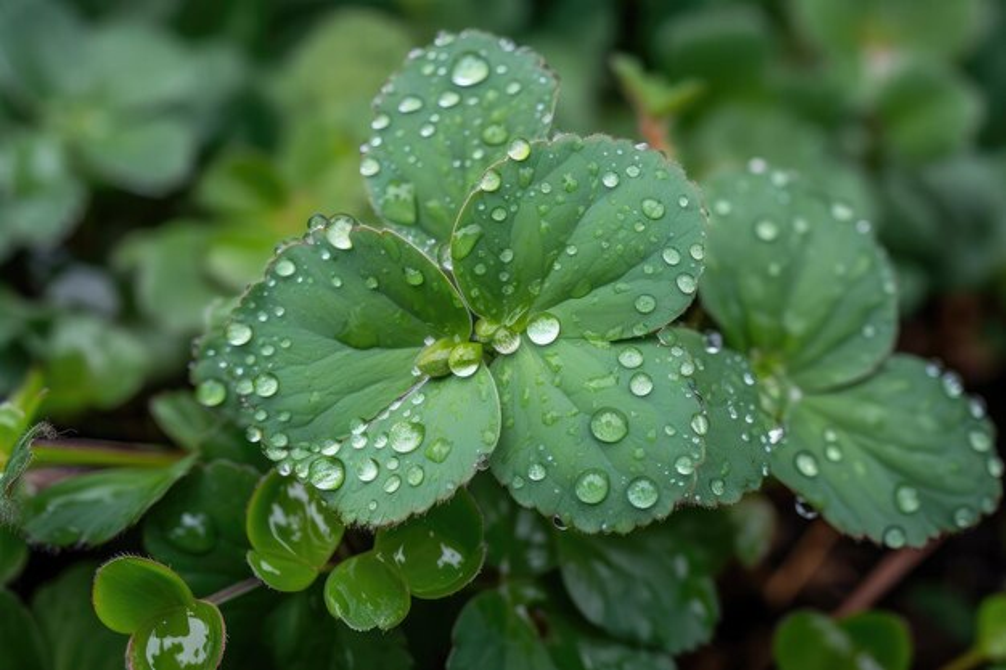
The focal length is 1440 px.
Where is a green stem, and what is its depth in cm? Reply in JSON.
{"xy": [98, 455], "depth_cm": 17.2}
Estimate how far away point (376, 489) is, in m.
0.140
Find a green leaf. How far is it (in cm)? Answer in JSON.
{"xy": [580, 238], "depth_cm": 14.8}
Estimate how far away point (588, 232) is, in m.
0.147
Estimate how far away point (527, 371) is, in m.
0.146
